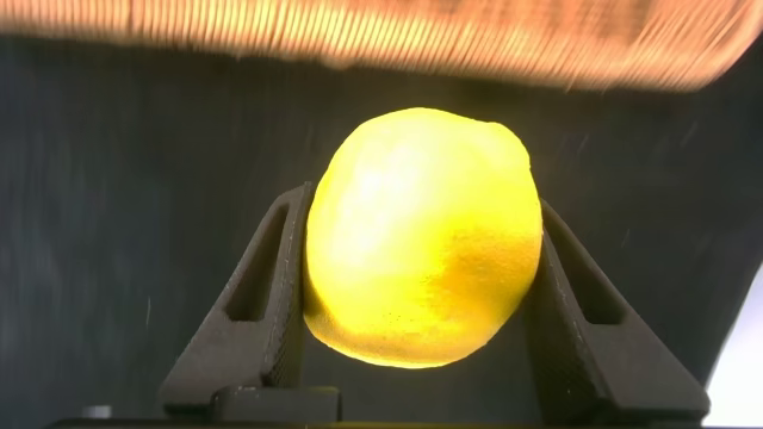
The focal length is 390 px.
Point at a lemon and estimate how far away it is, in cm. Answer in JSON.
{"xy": [422, 246], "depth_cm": 8.4}
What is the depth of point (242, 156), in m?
0.23
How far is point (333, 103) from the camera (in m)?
0.23
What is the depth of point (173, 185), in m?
0.24
